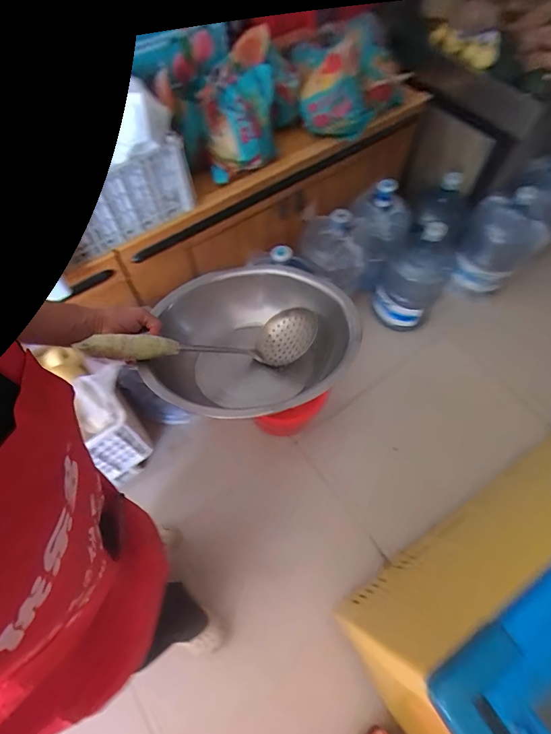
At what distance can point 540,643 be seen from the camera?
0.399m

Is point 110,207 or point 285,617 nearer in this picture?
point 110,207

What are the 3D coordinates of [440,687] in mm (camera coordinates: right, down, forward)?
(176, 340, 408)

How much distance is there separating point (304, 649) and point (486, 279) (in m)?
1.532

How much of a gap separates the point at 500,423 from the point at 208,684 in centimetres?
129.3

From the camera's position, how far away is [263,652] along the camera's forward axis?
115.3 centimetres

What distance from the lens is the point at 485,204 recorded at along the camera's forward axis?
155.3 centimetres

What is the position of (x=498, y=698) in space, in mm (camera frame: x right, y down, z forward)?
(224, 334, 387)

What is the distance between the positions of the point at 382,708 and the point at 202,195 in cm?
146.6

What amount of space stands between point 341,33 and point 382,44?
16.5 cm

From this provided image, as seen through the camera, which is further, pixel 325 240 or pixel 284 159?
pixel 325 240

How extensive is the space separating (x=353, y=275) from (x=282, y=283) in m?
0.777

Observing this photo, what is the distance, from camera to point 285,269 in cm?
64.6

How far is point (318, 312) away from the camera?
24.56 inches

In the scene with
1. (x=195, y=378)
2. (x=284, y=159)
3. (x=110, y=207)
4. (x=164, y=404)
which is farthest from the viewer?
(x=164, y=404)

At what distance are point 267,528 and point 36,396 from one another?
1175 mm

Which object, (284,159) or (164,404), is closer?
(284,159)

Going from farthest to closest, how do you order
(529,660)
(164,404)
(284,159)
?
1. (164,404)
2. (284,159)
3. (529,660)

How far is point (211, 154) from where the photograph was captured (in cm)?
107.6

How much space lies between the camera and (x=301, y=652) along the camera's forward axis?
113.1 cm

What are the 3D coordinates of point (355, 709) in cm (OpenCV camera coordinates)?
(21.2, 90.0, 101.0)

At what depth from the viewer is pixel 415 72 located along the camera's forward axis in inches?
49.94

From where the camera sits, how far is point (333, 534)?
1302 millimetres
